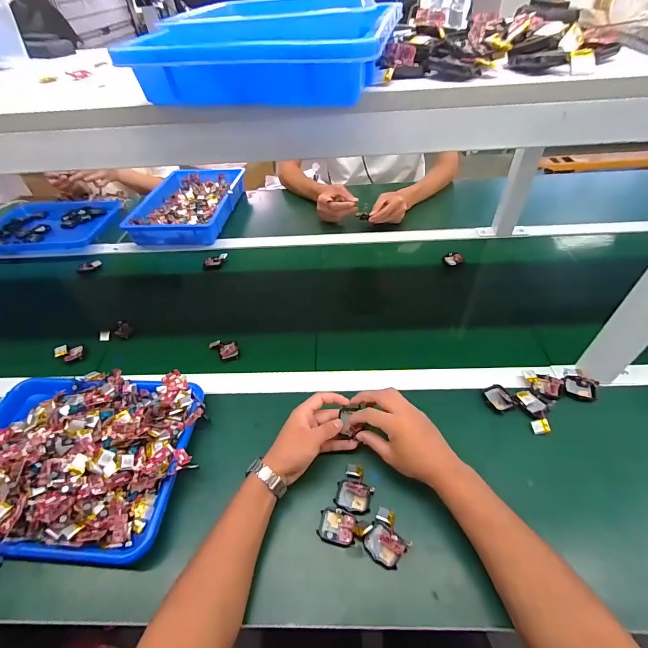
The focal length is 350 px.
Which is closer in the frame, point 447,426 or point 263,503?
point 263,503

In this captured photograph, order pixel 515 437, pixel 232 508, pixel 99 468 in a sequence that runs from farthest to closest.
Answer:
1. pixel 515 437
2. pixel 99 468
3. pixel 232 508

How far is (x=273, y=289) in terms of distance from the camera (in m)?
0.841

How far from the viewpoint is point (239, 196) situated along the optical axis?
3.450ft

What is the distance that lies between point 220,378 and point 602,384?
2.117 feet

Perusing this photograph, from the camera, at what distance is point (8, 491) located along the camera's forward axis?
441 mm

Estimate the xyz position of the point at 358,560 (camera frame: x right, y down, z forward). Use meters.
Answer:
(0.041, 0.283, 0.417)

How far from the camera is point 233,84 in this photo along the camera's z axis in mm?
288

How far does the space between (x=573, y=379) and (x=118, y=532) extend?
678 mm

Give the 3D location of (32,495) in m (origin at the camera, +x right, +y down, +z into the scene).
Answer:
(-0.357, 0.209, 0.426)

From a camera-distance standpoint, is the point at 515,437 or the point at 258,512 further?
the point at 515,437

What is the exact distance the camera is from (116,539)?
1.390 feet

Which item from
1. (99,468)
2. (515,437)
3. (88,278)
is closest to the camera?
(99,468)

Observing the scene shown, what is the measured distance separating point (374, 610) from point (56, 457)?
0.430 meters

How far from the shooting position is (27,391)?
0.577m

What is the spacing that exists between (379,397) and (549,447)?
0.256 metres

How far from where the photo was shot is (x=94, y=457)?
0.454 m

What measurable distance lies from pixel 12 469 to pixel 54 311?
0.448 m

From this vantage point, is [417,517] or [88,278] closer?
[417,517]

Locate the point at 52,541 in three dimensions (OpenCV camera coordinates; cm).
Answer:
(-32.1, 25.7, 41.3)

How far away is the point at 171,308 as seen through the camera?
731 mm

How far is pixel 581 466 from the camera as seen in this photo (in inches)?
18.84

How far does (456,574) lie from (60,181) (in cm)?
127.1
